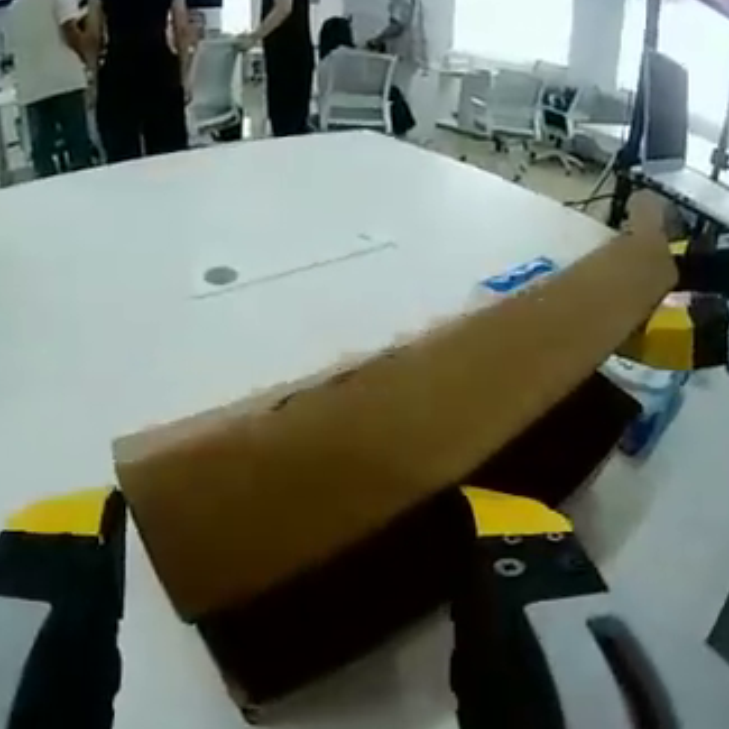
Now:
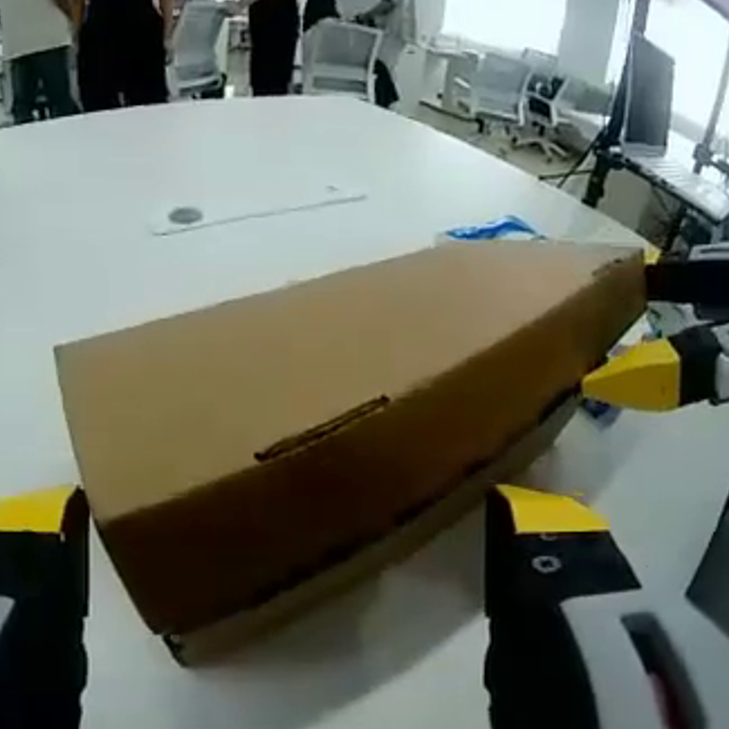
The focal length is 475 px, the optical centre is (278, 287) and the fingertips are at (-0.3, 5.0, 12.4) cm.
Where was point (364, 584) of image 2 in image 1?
[402, 630]
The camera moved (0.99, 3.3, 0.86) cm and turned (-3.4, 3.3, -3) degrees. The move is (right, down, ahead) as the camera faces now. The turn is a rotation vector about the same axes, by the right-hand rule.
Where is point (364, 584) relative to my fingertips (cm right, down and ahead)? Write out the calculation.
Same point in image 1: (402, 630)
Lens distortion: too large to triangulate
Depth by eye ≈ 21.6 cm
Right of the camera ≈ 4.6 cm
Down from the camera ≈ 15.9 cm
From the fingertips = (right, down, depth) − fingertips = (4.6, 15.9, 21.6) − (-0.3, 5.0, 12.4) = (4.9, 10.9, 9.2) cm
Between the fingers? no
